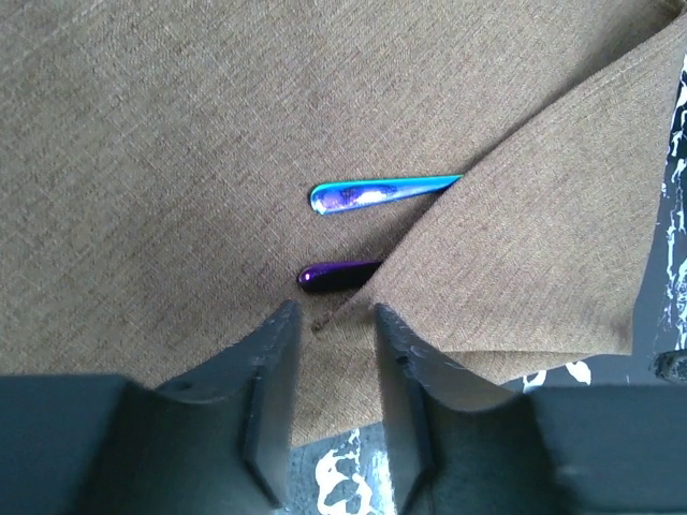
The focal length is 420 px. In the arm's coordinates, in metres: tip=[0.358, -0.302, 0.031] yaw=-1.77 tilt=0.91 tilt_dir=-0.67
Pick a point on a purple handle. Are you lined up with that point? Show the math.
Purple handle: pixel (335, 277)
Spot straight below the gripper: (318, 307)
Error right in the image ≈ 0.005 m
Error up in the image ≈ 0.012 m
Image right, in the arm's axes = (cos(yaw), sin(yaw)) = (cos(-1.77), sin(-1.77)) = (-0.198, -0.980)
Image up, in the arm's axes = (-sin(yaw), cos(yaw)) = (0.980, -0.198)
Move = error right * image right + error up * image up = 0.005 * (-0.198, -0.980) + 0.012 * (0.980, -0.198) = (0.011, -0.007) m
New position = tip + move = (0.358, -0.302) + (0.011, -0.007) = (0.369, -0.309) m
Length of the move = sqrt(0.011^2 + (-0.007)^2) = 0.013 m
Lined up (within 0.02 m)? 0.013 < 0.02, so yes
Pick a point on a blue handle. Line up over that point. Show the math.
Blue handle: pixel (376, 193)
Spot straight below the gripper: (318, 307)
Error right in the image ≈ 0.023 m
Error up in the image ≈ 0.044 m
Image right, in the arm's axes = (cos(yaw), sin(yaw)) = (cos(-1.77), sin(-1.77)) = (-0.198, -0.980)
Image up, in the arm's axes = (-sin(yaw), cos(yaw)) = (0.980, -0.198)
Move = error right * image right + error up * image up = 0.023 * (-0.198, -0.980) + 0.044 * (0.980, -0.198) = (0.039, -0.031) m
New position = tip + move = (0.358, -0.302) + (0.039, -0.031) = (0.397, -0.333) m
Length of the move = sqrt(0.039^2 + (-0.031)^2) = 0.050 m
Already lined up (within 0.02 m)? 0.050 >= 0.02, so no
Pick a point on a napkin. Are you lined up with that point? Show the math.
Napkin: pixel (162, 161)
Spot straight below the gripper: (318, 307)
Error right in the image ≈ -0.055 m
Error up in the image ≈ 0.052 m
Image right, in the arm's axes = (cos(yaw), sin(yaw)) = (cos(-1.77), sin(-1.77)) = (-0.198, -0.980)
Image up, in the arm's axes = (-sin(yaw), cos(yaw)) = (0.980, -0.198)
Move = error right * image right + error up * image up = -0.055 * (-0.198, -0.980) + 0.052 * (0.980, -0.198) = (0.062, 0.044) m
New position = tip + move = (0.358, -0.302) + (0.062, 0.044) = (0.420, -0.258) m
Length of the move = sqrt(0.062^2 + 0.044^2) = 0.076 m
Lined up (within 0.02 m)? 0.076 >= 0.02, so no
